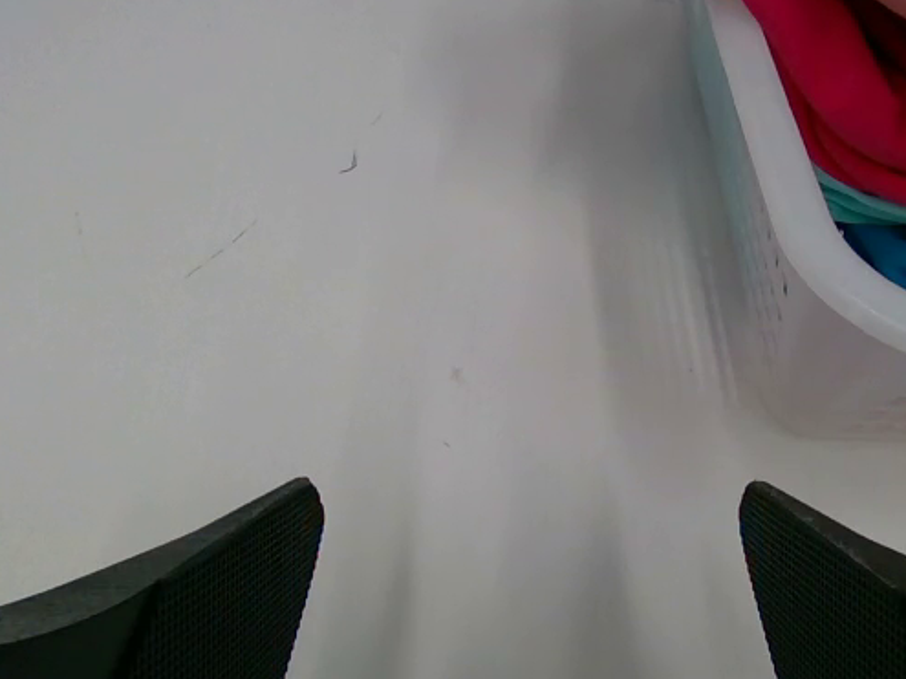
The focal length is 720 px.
1. State the distance between the gripper fingertips and the basket seen at x=848, y=355. Measure in millimeters. Digits only.
96
